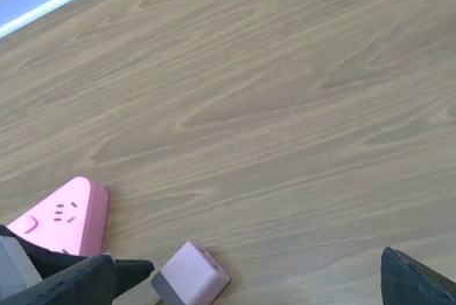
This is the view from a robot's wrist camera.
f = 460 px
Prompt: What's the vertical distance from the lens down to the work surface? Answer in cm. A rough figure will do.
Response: approx. 30 centimeters

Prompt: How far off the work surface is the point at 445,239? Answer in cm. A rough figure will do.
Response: approx. 0 centimeters

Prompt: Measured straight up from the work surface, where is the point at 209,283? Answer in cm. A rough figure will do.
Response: approx. 2 centimeters

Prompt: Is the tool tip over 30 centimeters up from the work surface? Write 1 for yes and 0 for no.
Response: 0

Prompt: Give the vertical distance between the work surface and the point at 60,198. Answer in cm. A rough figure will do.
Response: approx. 3 centimeters

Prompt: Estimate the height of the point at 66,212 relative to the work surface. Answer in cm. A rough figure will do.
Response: approx. 3 centimeters

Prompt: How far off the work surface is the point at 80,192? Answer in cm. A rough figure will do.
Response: approx. 3 centimeters

